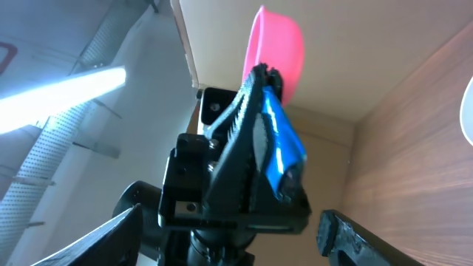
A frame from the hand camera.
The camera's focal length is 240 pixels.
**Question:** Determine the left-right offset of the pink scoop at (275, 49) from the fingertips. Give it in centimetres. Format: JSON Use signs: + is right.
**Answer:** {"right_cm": 2.4}

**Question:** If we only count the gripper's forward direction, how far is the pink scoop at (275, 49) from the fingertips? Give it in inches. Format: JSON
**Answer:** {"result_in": 3.0}

